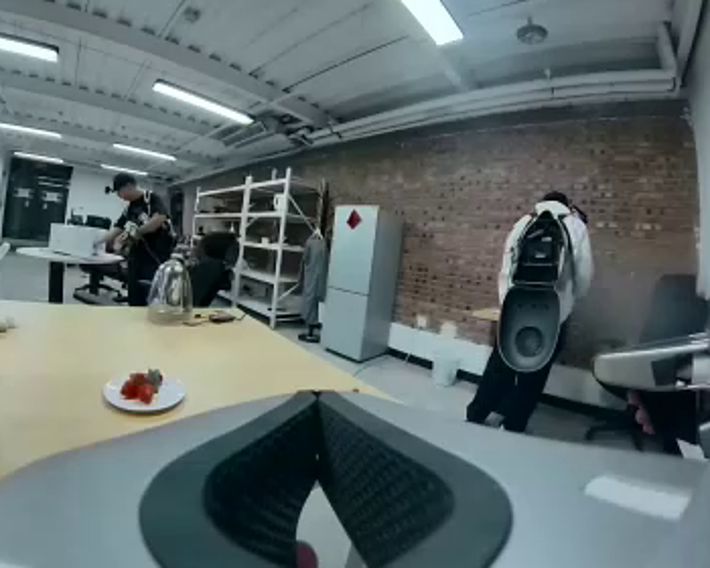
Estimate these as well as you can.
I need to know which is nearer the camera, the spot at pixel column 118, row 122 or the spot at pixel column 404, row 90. the spot at pixel column 404, row 90
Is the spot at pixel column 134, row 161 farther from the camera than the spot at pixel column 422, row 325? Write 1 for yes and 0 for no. 1
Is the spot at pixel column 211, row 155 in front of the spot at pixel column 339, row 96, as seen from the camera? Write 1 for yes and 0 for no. 0
